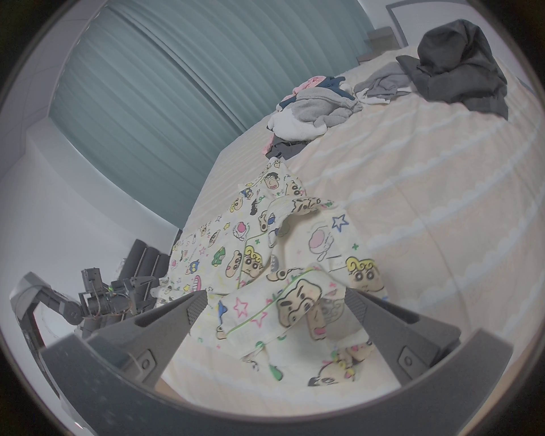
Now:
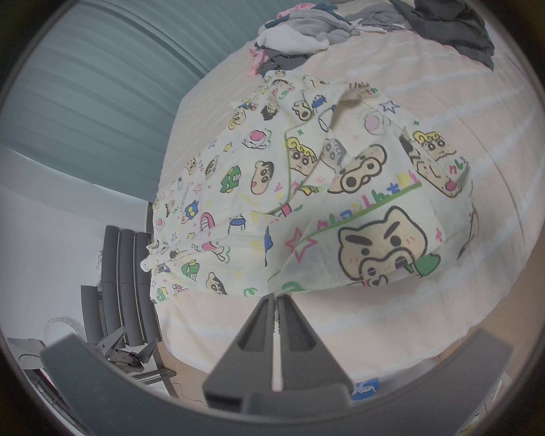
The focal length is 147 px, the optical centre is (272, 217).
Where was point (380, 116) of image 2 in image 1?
[327, 232]
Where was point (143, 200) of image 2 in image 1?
[175, 226]
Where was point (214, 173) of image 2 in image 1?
[213, 244]
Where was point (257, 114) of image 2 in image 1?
[249, 205]
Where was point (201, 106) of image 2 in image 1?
[228, 169]
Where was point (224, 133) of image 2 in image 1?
[227, 213]
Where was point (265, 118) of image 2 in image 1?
[251, 212]
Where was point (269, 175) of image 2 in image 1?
[238, 265]
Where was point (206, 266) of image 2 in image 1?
hidden
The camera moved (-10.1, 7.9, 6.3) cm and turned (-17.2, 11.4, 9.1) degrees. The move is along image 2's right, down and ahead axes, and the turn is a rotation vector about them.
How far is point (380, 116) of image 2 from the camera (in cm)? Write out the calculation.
In image 1: (327, 232)
Lens distortion: too large to triangulate
Depth ≈ 13.3 cm
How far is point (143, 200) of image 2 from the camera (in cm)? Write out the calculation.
In image 1: (175, 226)
Lens distortion: too large to triangulate
Depth ≈ 156.8 cm
